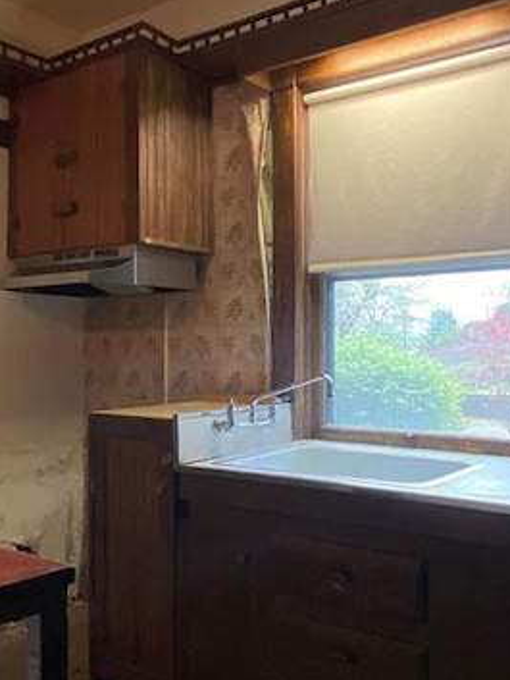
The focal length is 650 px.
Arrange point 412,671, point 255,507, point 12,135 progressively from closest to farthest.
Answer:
1. point 412,671
2. point 255,507
3. point 12,135

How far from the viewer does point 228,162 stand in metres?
2.83

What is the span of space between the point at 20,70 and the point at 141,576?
6.96 ft

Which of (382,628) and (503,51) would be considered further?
(503,51)

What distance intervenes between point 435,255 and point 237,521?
3.62 feet

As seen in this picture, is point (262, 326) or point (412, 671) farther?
point (262, 326)

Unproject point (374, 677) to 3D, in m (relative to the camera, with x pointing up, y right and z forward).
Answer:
(-0.92, 0.33, 1.71)

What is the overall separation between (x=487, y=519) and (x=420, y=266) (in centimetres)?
110

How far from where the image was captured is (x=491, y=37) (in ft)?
6.82

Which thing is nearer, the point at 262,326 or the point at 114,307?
the point at 262,326

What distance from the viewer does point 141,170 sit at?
2619 millimetres

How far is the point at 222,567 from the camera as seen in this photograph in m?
2.09

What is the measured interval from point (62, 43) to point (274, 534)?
2692mm

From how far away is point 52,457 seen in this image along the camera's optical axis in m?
3.36

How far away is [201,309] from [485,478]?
1540 mm

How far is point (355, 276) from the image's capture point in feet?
8.41

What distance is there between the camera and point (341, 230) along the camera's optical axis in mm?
2478

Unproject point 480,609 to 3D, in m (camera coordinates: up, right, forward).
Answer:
(-0.67, 0.56, 1.51)

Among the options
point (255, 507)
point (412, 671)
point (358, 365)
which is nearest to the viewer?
point (412, 671)

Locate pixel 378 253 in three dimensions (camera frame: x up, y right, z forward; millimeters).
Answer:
(311, 467, 2366)

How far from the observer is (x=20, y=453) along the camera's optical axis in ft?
10.7

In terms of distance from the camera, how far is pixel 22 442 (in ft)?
10.7

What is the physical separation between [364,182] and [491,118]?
51 centimetres
